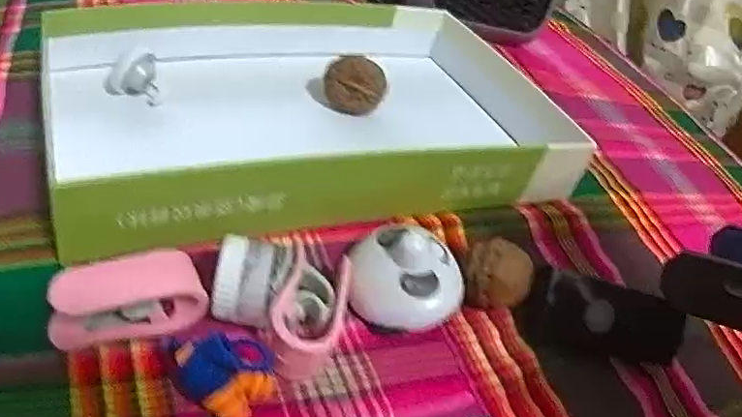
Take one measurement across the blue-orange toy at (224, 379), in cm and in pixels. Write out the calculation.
Physical size ≈ 3.1 cm
Endpoints: (171, 377), (278, 381)
Size in the image = sqrt((278 - 171)^2 + (381 - 377)^2) = 107 px
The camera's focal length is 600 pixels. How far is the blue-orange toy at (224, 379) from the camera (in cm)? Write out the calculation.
Depth = focal length * physical size / size in the image = 600 * 3.1 / 107 = 17.4 cm
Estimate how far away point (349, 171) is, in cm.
21.0
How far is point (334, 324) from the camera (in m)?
0.178
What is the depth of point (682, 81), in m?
0.783
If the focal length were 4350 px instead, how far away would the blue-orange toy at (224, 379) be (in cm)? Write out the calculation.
Depth = focal length * physical size / size in the image = 4350 * 3.1 / 107 = 126.0 cm
